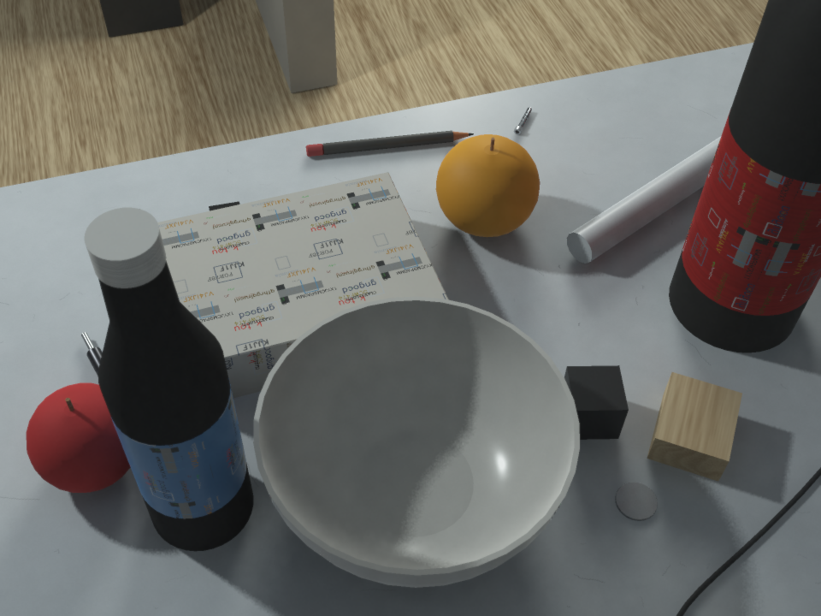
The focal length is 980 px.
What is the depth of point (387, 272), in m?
0.640
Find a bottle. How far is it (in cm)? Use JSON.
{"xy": [167, 389], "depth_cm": 44.8}
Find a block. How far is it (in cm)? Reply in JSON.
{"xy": [695, 426], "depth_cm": 59.4}
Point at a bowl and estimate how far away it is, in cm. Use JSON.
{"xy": [416, 440], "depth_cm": 60.7}
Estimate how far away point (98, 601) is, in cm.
54.2
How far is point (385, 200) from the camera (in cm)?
68.2
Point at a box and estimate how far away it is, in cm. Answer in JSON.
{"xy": [293, 267], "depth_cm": 64.2}
